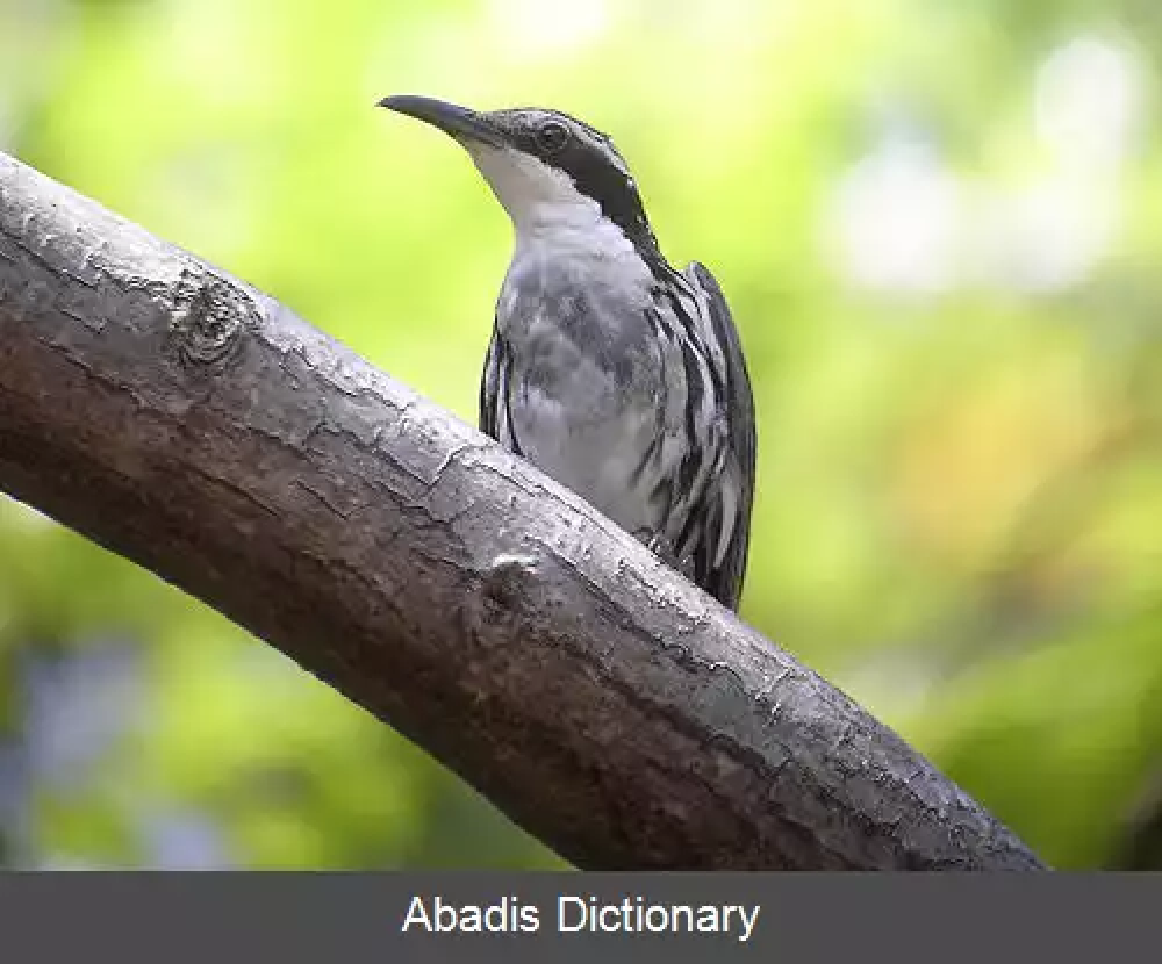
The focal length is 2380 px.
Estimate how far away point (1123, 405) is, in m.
0.428
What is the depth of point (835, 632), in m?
0.422
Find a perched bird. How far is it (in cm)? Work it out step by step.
Location: (612, 347)
Edge pixels: (500, 114), (733, 607)
Span in pixels = √((733 − 500)² + (607 − 114)²) = 545 px
Physical span ≈ 9.3 cm
Depth = focal length × physical span ÷ span in pixels = 2380 × 9.3 ÷ 545 = 40.6 cm
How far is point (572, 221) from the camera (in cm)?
41.2
